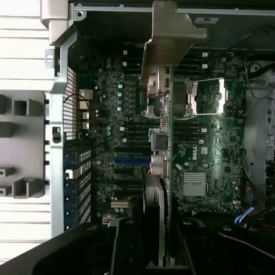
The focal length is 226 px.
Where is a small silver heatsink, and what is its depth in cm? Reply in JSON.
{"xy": [194, 183], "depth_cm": 42.3}
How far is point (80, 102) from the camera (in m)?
0.391
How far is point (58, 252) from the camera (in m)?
0.083
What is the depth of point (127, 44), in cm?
39.9
